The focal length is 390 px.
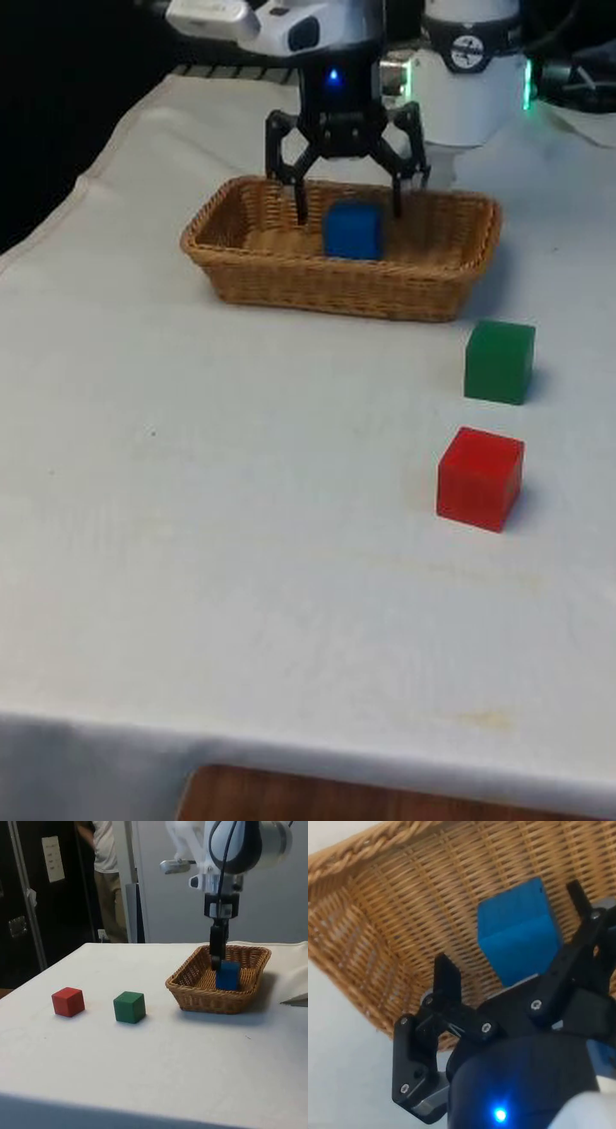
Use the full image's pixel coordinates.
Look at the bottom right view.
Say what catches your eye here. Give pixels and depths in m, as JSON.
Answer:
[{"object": "basket", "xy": [333, 930], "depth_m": 0.291}, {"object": "blue cube", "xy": [518, 939], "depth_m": 0.251}]

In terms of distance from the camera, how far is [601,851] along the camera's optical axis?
0.272 meters

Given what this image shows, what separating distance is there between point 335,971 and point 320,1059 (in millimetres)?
213

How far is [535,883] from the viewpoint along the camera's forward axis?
0.275 metres

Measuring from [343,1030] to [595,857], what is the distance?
11.97 inches

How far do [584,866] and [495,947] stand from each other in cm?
9.0

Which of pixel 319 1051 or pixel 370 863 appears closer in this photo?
pixel 370 863

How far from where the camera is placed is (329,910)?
0.945 ft

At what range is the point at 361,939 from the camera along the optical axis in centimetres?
31.1

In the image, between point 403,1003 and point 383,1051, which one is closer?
point 403,1003

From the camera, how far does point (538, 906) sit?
250mm

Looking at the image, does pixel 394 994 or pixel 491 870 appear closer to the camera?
pixel 491 870

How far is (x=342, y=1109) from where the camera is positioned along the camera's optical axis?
528 millimetres

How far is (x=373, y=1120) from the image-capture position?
538 millimetres

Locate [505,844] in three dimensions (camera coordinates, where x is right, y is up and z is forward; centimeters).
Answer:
(3.0, 9.0, 27.3)

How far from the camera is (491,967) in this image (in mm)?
339

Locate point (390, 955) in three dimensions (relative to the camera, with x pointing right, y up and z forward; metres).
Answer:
(-0.061, 0.017, 0.332)

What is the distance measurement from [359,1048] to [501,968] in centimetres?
24.1
